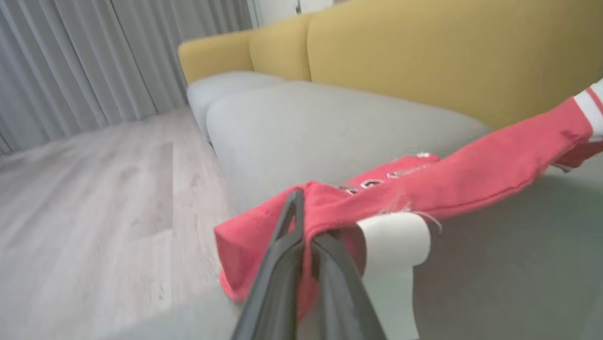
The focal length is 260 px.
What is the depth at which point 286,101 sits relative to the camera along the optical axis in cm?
92.8

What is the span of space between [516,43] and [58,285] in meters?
1.46

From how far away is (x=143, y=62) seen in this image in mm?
2979

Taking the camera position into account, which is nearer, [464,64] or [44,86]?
[464,64]

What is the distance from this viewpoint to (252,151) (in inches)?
25.08

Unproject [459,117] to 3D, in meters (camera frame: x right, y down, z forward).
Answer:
(0.385, -0.127, 0.627)

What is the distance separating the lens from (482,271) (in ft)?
0.69

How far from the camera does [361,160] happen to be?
497 millimetres

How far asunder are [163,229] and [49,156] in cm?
214.2

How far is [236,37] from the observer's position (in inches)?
95.95

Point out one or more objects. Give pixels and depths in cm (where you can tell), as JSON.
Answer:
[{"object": "garment", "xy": [472, 171]}, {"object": "yellow backrest", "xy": [444, 42], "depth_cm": 69.2}, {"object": "blank white label", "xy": [393, 235]}, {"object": "grey sofa seat", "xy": [310, 122], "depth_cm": 68.8}]

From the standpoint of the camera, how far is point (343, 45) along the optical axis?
1124 mm

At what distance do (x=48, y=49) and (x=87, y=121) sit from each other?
78.2cm

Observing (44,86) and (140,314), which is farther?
(44,86)

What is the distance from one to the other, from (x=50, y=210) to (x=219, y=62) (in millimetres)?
1730

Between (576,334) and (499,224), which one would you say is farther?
(499,224)

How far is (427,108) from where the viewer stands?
69.7 centimetres

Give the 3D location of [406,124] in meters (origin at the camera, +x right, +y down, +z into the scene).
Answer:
(0.241, -0.106, 0.600)
